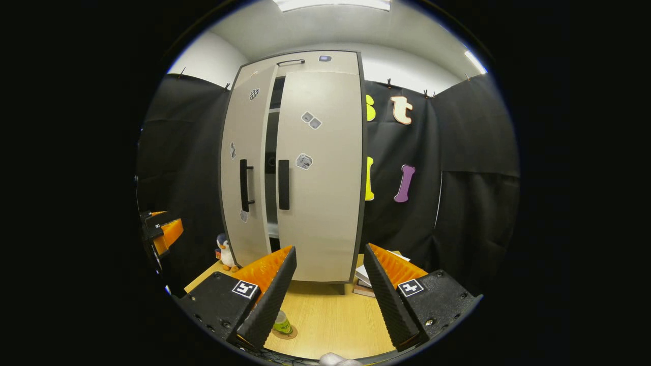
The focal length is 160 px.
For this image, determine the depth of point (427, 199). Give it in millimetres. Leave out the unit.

978

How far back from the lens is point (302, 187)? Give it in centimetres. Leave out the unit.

40.5

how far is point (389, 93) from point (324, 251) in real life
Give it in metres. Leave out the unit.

1.293

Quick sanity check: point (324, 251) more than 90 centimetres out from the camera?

No

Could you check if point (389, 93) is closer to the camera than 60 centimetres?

No

